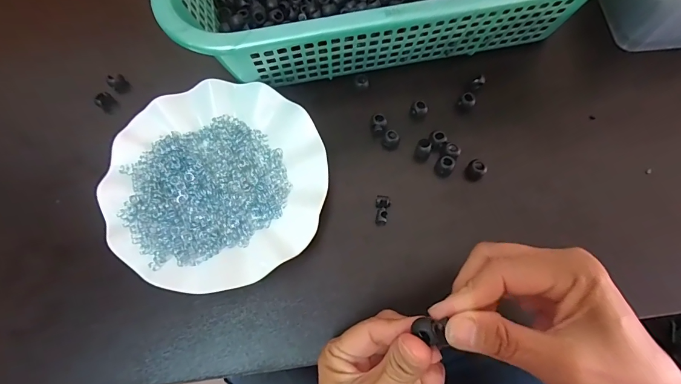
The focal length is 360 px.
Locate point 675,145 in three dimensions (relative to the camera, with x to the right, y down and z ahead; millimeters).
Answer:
(307, -43, 328)

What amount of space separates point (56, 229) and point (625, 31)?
1.833ft

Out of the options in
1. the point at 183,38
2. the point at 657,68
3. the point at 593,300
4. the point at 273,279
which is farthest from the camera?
the point at 657,68

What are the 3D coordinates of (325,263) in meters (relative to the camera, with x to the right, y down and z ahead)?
(-0.012, 0.059, 0.299)

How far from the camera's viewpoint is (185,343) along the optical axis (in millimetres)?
280

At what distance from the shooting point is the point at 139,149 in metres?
0.32

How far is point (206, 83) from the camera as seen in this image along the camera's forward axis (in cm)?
33.1

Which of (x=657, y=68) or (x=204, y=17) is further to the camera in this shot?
(x=657, y=68)

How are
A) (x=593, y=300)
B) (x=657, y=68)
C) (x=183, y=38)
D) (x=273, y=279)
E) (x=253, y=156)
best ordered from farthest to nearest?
1. (x=657, y=68)
2. (x=253, y=156)
3. (x=273, y=279)
4. (x=183, y=38)
5. (x=593, y=300)

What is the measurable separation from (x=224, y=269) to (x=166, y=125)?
0.15 metres

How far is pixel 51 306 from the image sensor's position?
0.935 feet

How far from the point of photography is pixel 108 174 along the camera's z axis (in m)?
0.30

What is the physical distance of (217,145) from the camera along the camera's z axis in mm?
325

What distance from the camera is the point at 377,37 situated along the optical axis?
293mm

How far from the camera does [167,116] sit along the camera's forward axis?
329 millimetres

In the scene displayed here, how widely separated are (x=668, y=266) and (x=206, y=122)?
41.1 cm

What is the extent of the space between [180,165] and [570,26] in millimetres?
419

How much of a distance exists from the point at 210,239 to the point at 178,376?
10.4cm

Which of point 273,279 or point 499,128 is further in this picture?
point 499,128

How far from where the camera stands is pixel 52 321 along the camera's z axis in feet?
0.92

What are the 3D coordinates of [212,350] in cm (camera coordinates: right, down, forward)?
(-9.9, 12.3, 27.8)

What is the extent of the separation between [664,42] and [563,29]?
87 mm

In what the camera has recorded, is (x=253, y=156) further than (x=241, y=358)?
Yes
